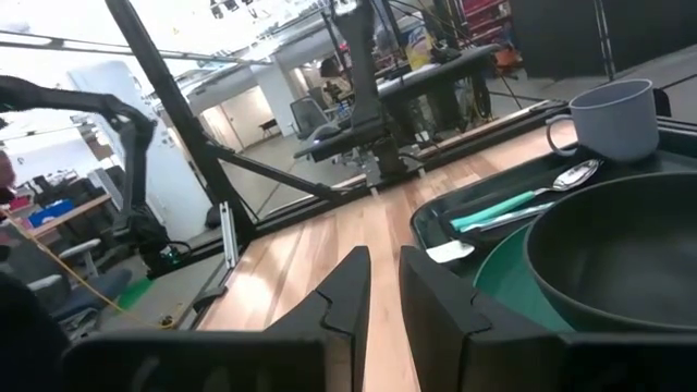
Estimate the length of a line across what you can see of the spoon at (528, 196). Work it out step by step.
True size ≈ 19.8 cm
Edges: (456, 229), (600, 165)
Size in pixels = sqrt((600 - 456)^2 + (229 - 165)^2) = 158 px
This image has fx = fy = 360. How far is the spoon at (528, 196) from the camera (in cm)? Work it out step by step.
Depth = focal length * true size / size in pixels = 360 * 19.8 / 158 = 45.1 cm
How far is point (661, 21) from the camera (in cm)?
329.8
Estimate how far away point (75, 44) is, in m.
3.117
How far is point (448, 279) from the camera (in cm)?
8.1
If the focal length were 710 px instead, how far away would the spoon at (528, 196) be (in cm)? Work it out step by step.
Depth = focal length * true size / size in pixels = 710 * 19.8 / 158 = 89.0 cm
